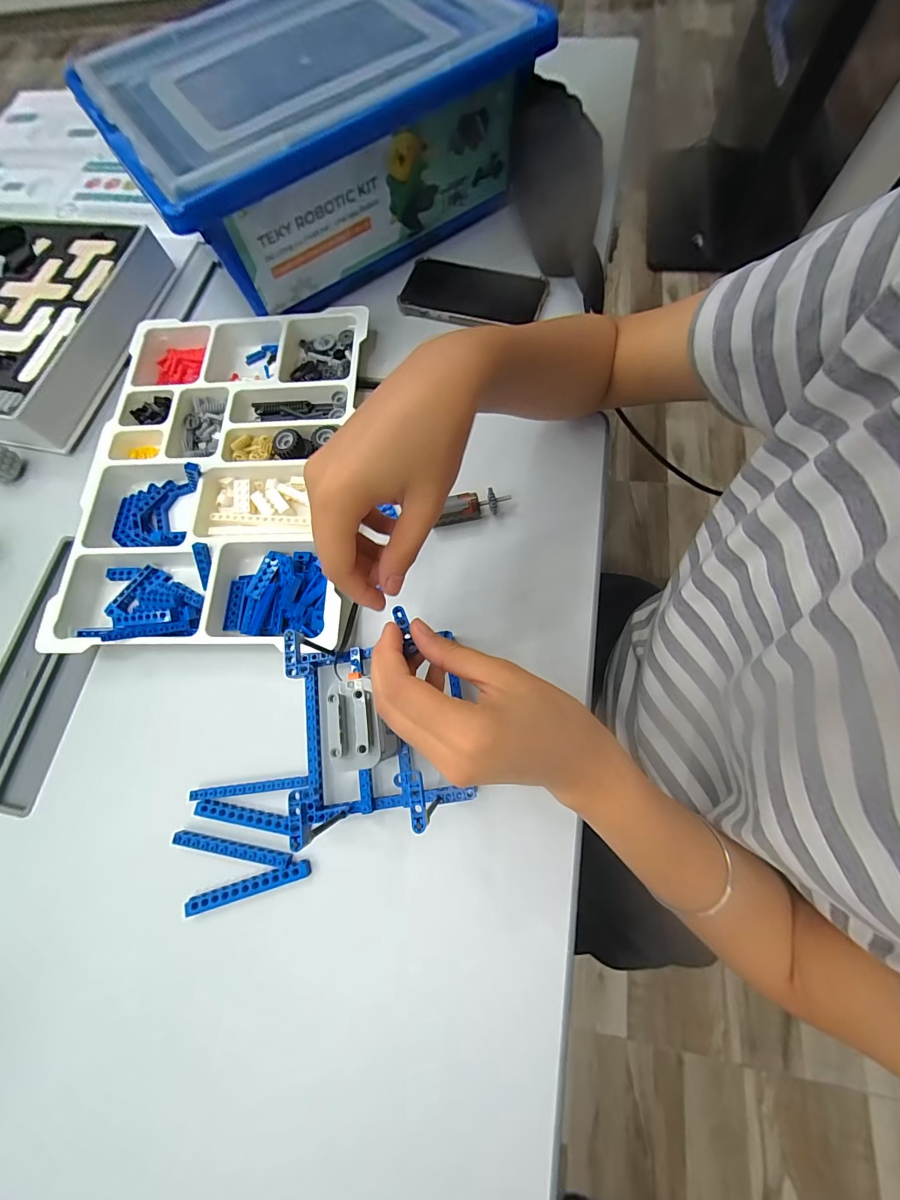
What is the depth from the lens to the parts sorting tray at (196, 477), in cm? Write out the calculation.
Edges: (365, 308), (37, 650)
True size across the line of sight ≈ 48.1 cm
Apparent size = √((365 − 37)² + (650 − 308)²) = 474 px
Focal length ≈ 390 px
Distance from the camera = focal length × true size ÷ apparent size = 390 × 48.1 ÷ 474 = 39.6 cm
